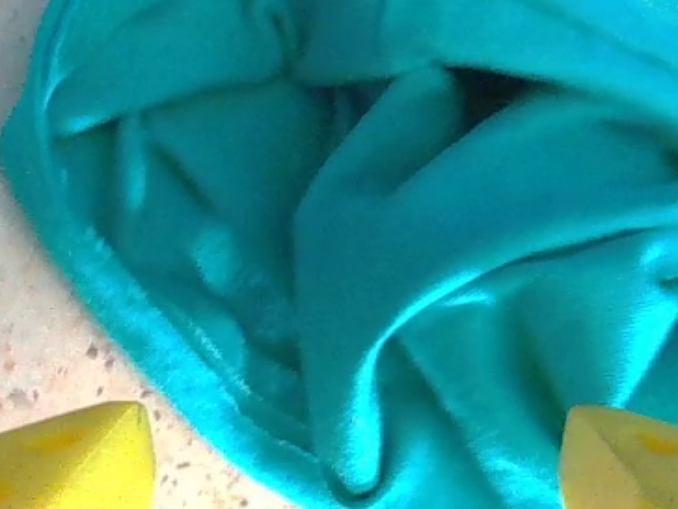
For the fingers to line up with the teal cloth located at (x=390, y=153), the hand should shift seven millimetres to the right.
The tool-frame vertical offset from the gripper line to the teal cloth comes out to three millimetres up.
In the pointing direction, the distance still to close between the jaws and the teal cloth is eighty-one millimetres.
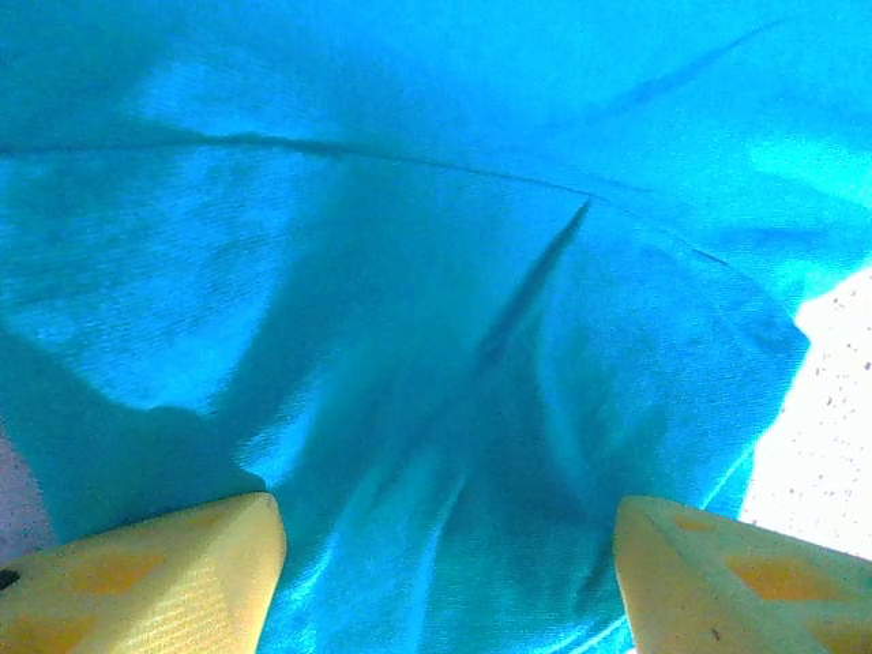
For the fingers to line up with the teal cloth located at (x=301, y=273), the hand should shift twenty-three millimetres to the left.
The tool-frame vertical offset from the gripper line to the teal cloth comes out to forty-one millimetres up.
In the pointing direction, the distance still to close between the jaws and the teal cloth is thirteen millimetres.
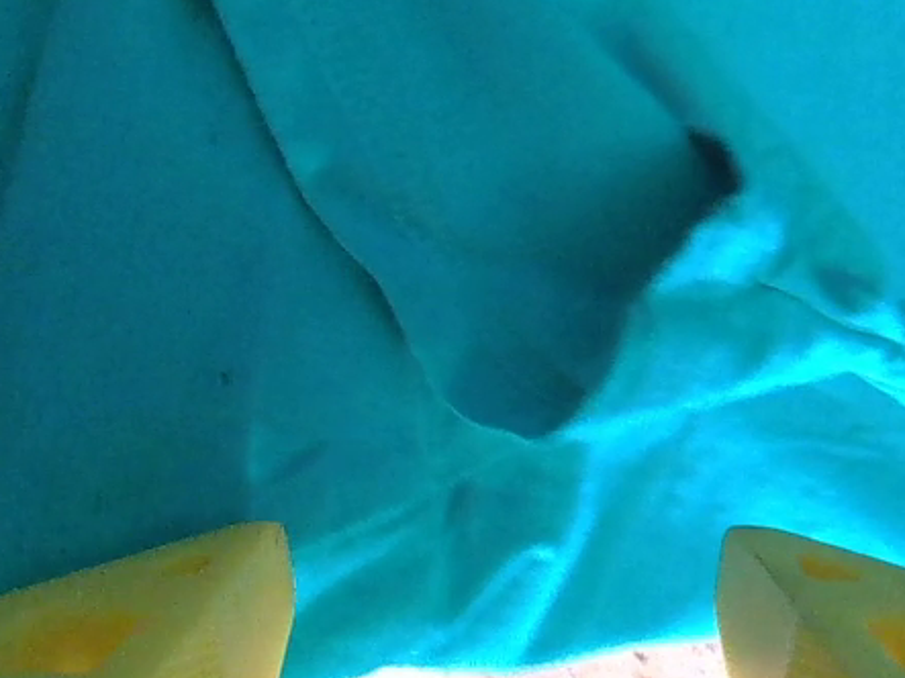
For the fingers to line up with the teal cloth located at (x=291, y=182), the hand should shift thirty millimetres to the left.
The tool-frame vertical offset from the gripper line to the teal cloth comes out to thirty-three millimetres up.
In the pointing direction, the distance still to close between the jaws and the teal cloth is thirty-eight millimetres.
